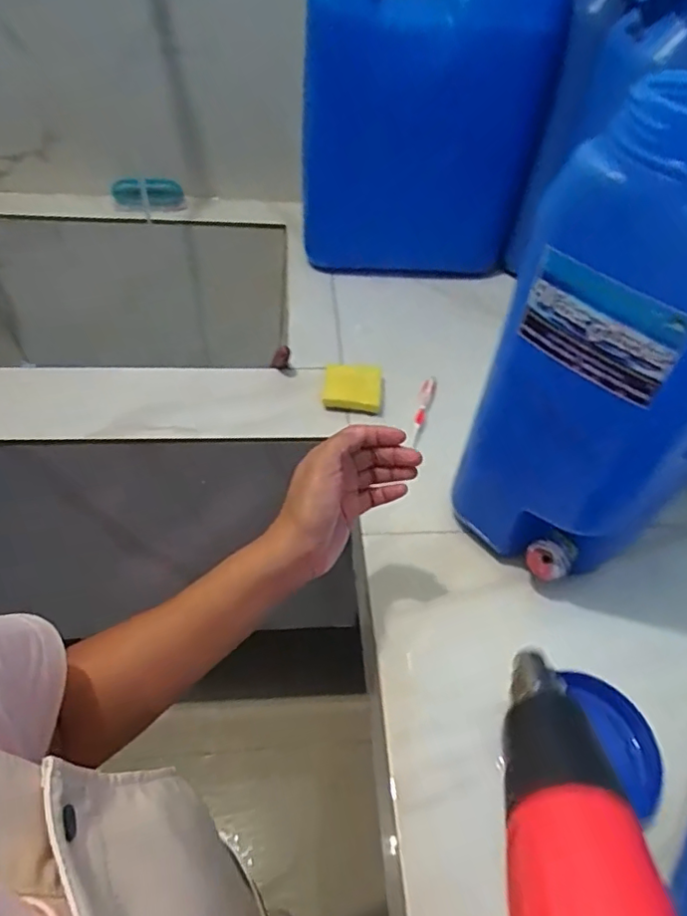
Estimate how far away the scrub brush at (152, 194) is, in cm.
104.1
